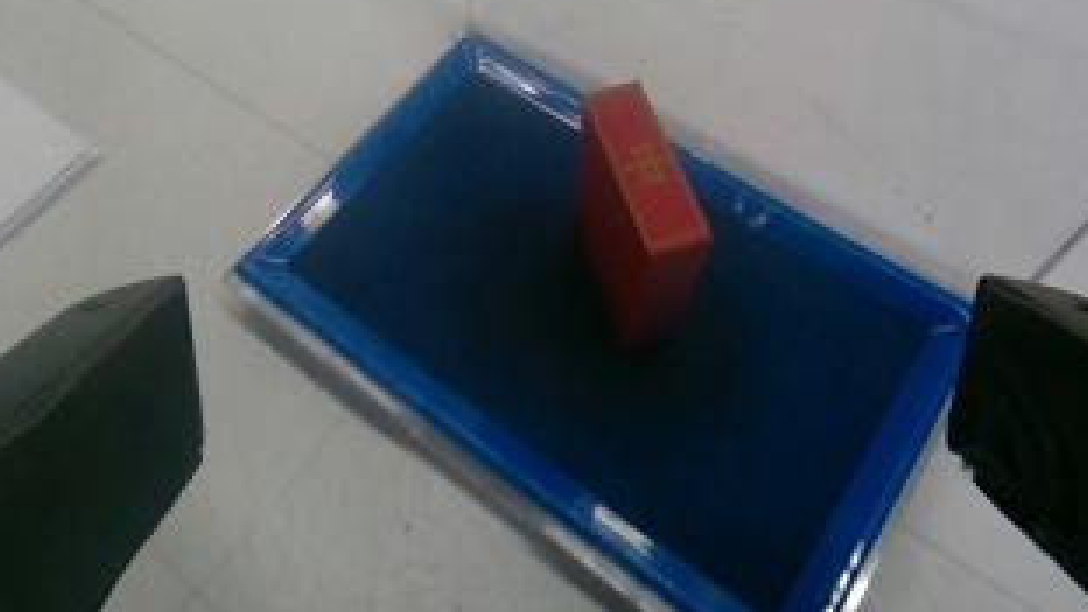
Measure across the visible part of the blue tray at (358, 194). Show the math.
True size ≈ 13.1 cm
Edges: (352, 151), (887, 515)
Apparent size = √((887 - 352)² + (515 - 151)²) = 647 px
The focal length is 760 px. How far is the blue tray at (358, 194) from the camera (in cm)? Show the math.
Depth = focal length × true size / apparent size = 760 × 13.1 / 647 = 15.4 cm
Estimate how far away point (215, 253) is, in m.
0.184
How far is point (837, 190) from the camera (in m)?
0.182
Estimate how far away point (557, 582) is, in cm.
14.6
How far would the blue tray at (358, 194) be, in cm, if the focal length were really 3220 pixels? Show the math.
Depth = focal length × true size / apparent size = 3220 × 13.1 / 647 = 65.2 cm
